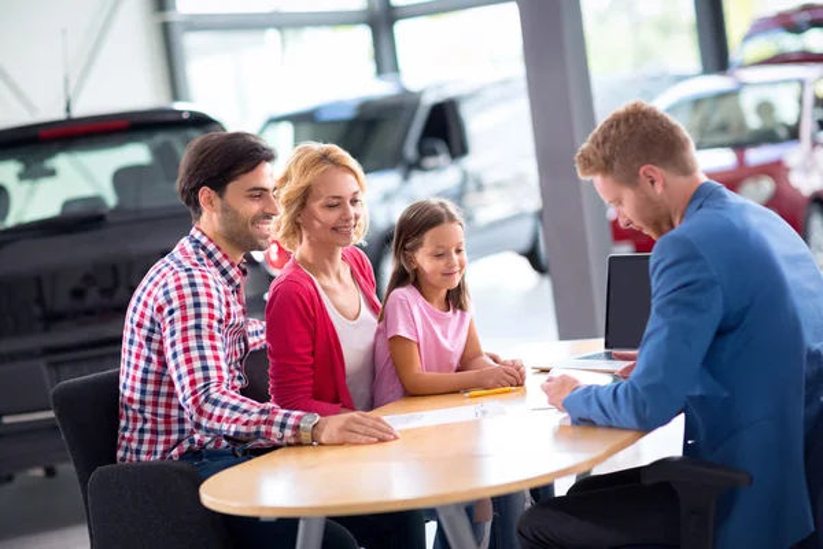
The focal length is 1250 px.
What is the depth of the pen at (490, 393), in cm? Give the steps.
Opposite edges: (465, 395), (521, 389)
Real span across the line of sight ~ 13.6 cm
Span in pixels = sqrt((521 - 465)**2 + (395 - 389)**2) = 56 px
Distance from the camera = focal length * real span / span in pixels = 1250 * 13.6 / 56 = 303.6 cm
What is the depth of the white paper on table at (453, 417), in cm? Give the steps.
Opposite edges: (388, 423), (506, 408)
Real span across the line of sight ~ 26.6 cm
Span in pixels = sqrt((506 - 388)**2 + (423 - 408)**2) = 119 px
Distance from the camera = focal length * real span / span in pixels = 1250 * 26.6 / 119 = 279.4 cm
